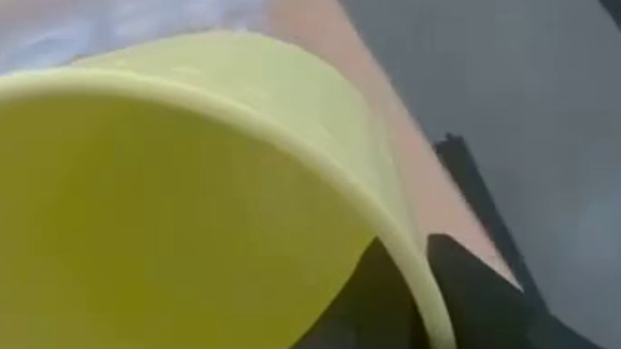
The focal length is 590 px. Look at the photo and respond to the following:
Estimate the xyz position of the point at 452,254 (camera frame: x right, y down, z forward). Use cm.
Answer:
(2.3, 1.3, 9.5)

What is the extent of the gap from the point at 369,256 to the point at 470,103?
1.346 m

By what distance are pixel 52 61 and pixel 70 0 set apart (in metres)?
0.038

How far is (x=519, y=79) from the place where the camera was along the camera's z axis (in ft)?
4.663

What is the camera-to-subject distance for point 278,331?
0.150 m

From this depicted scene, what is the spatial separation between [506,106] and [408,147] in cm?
113.0

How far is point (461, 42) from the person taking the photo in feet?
4.689

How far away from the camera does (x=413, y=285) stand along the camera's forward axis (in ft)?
0.245

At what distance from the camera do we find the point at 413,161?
1.121ft

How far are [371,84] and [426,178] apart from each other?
6.4cm

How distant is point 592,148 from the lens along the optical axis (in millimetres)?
1391

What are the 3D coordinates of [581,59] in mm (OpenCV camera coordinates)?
(693, -294, 1475)

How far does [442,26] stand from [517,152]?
0.358 meters

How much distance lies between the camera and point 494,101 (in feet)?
4.550

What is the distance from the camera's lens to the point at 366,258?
9.2 centimetres

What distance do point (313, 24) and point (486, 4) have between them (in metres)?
1.255

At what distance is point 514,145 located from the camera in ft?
4.449

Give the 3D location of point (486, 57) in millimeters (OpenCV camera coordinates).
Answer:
(431, -285, 1427)
